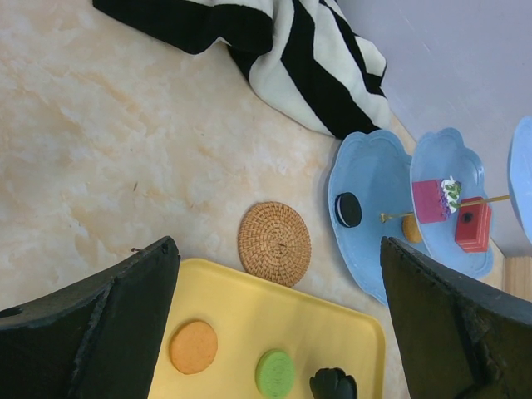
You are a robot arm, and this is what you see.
If a gripper meant to grasp the leftmost of the small orange cookie at (193, 342) or the green round cookie at (276, 367) in the image slipped onto the other one, which did it end up grasping?

the green round cookie

If the green round cookie at (276, 367) is nudged a bit to the right in the camera view, does the horizontal gap between it and the small orange cookie at (193, 342) shrink?

no

